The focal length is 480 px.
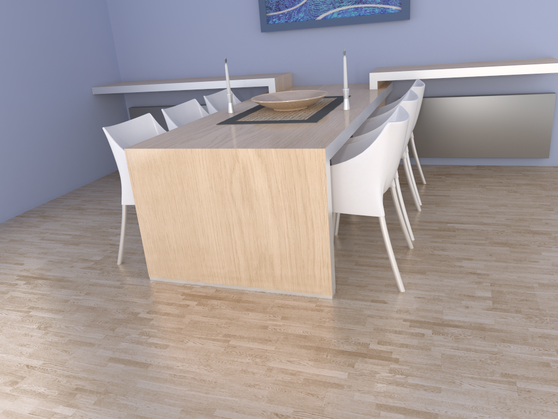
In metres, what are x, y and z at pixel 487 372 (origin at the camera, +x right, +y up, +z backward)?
(0.74, -0.58, -1.71)

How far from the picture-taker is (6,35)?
364 cm

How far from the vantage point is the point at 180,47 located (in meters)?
4.59

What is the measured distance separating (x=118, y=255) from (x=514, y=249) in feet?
7.20

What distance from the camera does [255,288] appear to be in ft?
7.82

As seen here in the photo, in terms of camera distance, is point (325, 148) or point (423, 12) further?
point (423, 12)

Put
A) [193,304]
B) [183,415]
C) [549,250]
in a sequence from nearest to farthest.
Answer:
[183,415]
[193,304]
[549,250]

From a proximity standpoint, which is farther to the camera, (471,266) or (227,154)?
(471,266)

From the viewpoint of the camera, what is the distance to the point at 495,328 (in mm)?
1950

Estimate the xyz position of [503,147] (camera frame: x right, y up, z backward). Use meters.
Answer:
(1.80, 0.50, -3.88)

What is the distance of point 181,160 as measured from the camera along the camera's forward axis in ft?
7.41

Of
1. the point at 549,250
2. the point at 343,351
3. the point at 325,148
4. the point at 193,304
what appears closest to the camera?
the point at 343,351

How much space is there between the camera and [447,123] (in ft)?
13.0

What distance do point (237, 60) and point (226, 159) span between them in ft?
8.33

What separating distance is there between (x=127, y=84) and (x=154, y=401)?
11.3 feet

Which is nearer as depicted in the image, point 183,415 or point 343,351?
point 183,415

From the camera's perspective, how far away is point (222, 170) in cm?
221

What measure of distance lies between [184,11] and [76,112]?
1.35 m

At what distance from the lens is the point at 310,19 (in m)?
4.04

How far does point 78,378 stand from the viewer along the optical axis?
1864mm

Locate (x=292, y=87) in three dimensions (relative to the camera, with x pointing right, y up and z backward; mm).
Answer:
(122, 1072, -4252)

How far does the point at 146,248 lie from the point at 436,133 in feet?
8.64

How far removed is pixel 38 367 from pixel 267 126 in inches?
60.9
